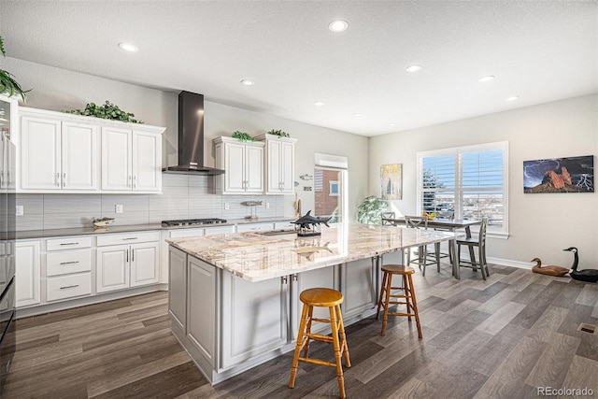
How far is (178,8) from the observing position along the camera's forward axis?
2.38 meters

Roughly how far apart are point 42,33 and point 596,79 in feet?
21.1

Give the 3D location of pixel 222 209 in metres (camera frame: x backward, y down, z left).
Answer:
(-4.91, 0.17, 1.28)

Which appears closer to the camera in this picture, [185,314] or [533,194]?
[185,314]

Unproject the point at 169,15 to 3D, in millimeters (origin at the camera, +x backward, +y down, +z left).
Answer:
(-2461, -1553, 1092)

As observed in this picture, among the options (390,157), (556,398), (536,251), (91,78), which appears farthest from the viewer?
(390,157)

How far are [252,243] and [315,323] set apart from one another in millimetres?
870

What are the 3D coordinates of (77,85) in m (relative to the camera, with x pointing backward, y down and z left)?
(-3.65, -1.43, 2.78)

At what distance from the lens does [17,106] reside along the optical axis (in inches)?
114

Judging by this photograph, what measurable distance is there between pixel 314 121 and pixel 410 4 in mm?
3655

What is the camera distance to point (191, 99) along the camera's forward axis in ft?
14.0

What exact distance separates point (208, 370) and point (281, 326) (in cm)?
58

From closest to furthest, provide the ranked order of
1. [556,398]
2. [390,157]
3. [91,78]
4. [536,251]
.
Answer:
[556,398], [91,78], [536,251], [390,157]

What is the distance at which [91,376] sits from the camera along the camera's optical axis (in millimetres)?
2059

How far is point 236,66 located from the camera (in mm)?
3439

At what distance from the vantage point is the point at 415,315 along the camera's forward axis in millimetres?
2660

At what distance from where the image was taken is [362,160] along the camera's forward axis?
7.35m

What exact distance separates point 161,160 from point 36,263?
1759 millimetres

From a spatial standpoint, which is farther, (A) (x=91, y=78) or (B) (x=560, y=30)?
(A) (x=91, y=78)

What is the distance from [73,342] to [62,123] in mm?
2337

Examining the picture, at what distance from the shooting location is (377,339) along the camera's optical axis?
101 inches

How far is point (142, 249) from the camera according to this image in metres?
3.65

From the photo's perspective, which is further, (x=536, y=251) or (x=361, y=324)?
(x=536, y=251)
